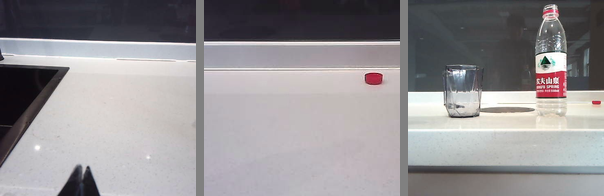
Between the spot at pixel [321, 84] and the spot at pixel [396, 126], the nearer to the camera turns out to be the spot at pixel [396, 126].
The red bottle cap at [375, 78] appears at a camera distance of 56.0 centimeters.
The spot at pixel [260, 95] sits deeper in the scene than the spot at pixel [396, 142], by 17.3 centimeters.
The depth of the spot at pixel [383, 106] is 46.2 centimeters.
